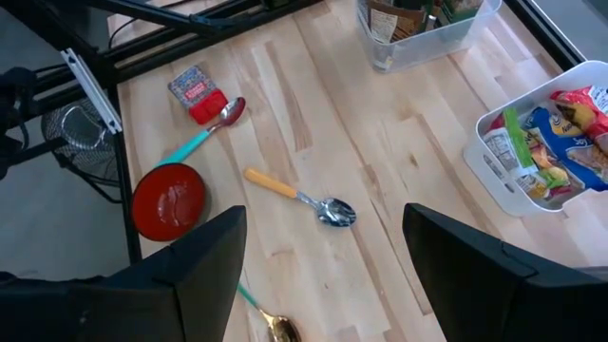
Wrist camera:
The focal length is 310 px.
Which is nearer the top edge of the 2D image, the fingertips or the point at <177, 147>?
the point at <177, 147>
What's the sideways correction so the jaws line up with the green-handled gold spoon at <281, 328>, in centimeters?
left 3.8
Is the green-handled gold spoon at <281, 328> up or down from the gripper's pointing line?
down
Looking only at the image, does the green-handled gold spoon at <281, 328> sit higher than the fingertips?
no
